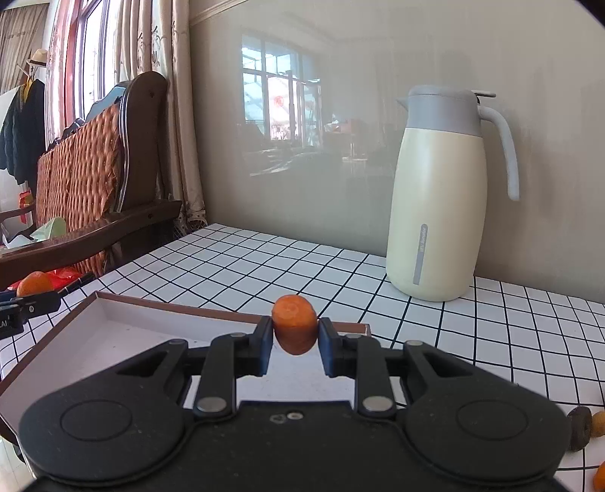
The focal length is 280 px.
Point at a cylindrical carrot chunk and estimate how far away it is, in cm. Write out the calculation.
Pixel: (294, 324)
Edge pixels: (290, 295), (301, 354)
Size in pixels = sqrt((301 - 290)**2 + (354 - 295)**2) = 60 px
Actual size ~ 3.0 cm
Depth = focal length * actual size / size in pixels = 280 * 3.0 / 60 = 14.0 cm
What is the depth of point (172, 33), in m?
0.49
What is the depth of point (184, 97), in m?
0.56
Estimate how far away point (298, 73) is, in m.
0.46
